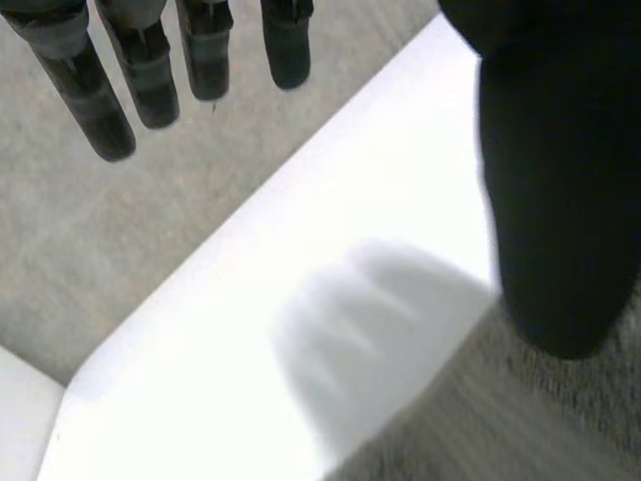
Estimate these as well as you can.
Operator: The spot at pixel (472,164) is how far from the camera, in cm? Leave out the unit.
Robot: 29
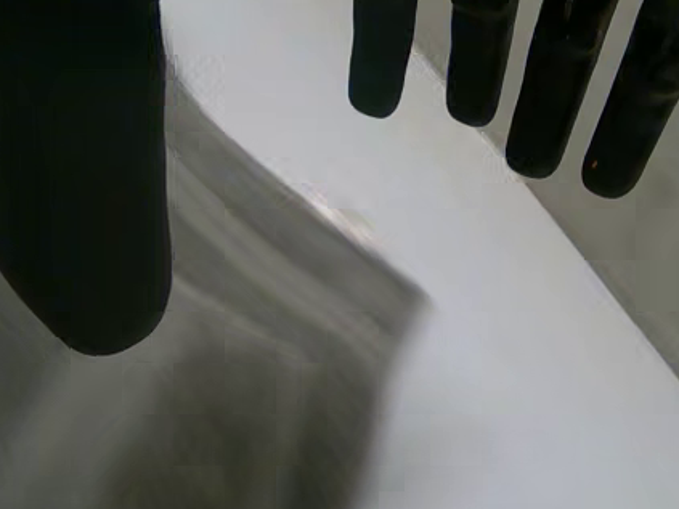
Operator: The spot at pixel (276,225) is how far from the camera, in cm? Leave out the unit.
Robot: 41
